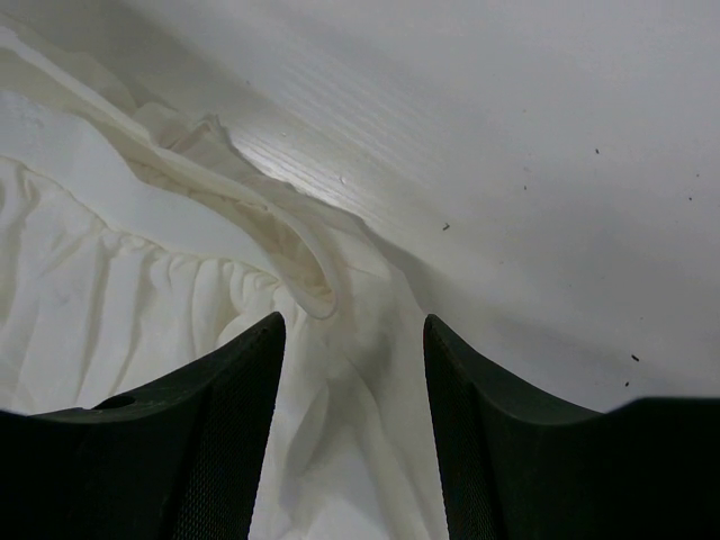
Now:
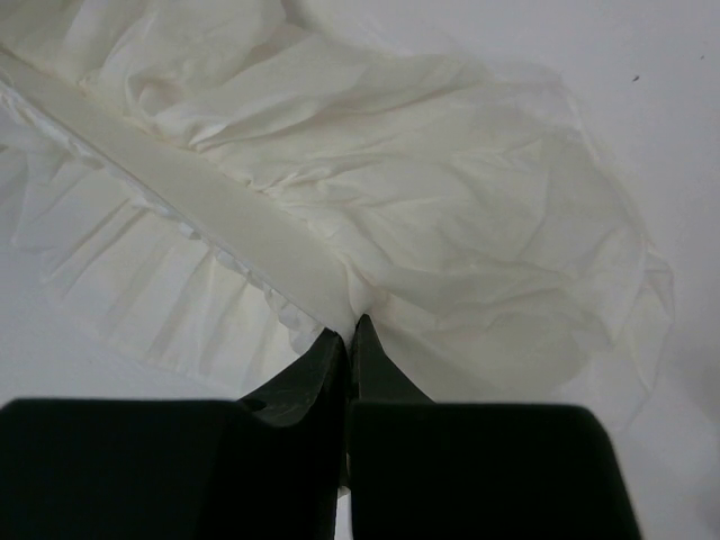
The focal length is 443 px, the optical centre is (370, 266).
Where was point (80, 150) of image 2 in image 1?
out of view
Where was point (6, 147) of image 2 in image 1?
out of view
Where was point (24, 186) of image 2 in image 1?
out of view
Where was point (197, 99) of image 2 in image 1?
out of view
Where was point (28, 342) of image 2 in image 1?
out of view
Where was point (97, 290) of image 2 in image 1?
out of view
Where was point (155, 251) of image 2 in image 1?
out of view
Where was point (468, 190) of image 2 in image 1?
hidden
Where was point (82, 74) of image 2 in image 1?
out of view
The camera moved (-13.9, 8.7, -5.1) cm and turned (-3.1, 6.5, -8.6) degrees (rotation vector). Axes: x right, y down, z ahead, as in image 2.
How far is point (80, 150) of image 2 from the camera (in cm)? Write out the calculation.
Same point in image 1: out of view, so can't triangulate
Depth ≈ 25.1 cm
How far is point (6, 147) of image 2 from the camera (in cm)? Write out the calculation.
Same point in image 1: out of view, so can't triangulate
Depth ≈ 26.2 cm
